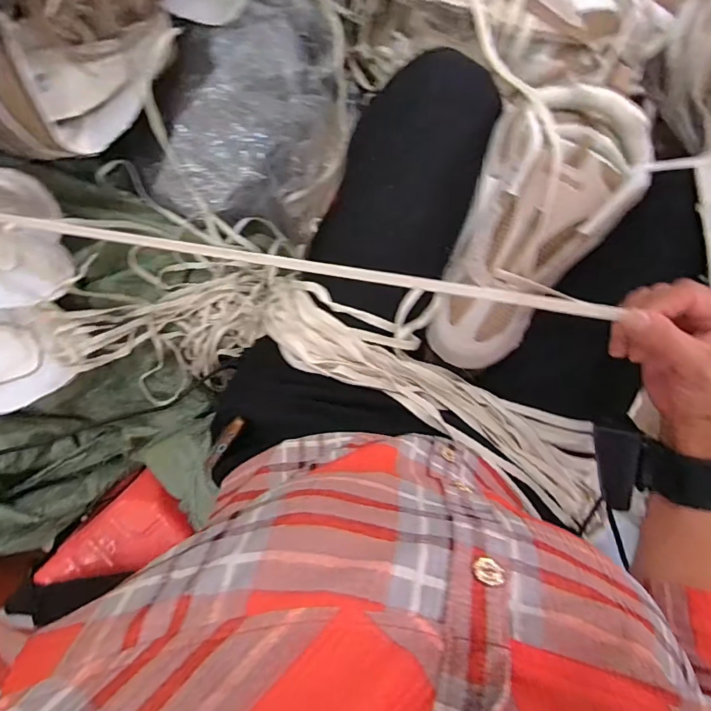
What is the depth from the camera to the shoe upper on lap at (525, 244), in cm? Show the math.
Edge pixels: (581, 86), (486, 367)
Real size parallel to the image plane ≈ 24.6 cm
Size in pixels = √((581 - 486)² + (367 - 86)²) = 297 px
Focal length ≈ 470 px
Distance = focal length × real size / size in pixels = 470 × 24.6 / 297 = 38.9 cm
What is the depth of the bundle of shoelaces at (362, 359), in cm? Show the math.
Edge pixels: (68, 334), (588, 424)
Real size parallel to the image plane ≈ 46.4 cm
Size in pixels = √((588 - 68)² + (424 - 334)²) = 528 px
Distance = focal length × real size / size in pixels = 470 × 46.4 / 528 = 41.3 cm
